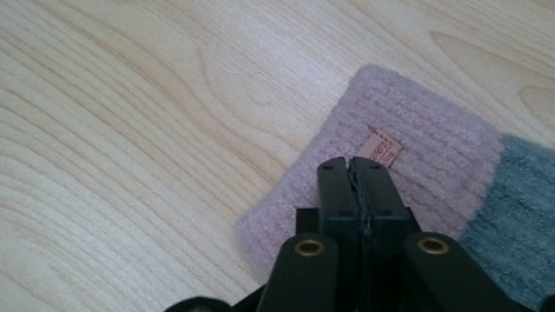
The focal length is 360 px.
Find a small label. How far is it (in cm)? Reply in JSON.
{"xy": [380, 149], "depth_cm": 11.7}
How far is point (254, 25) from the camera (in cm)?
15.3
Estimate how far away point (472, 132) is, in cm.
13.0
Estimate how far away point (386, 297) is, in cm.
7.6
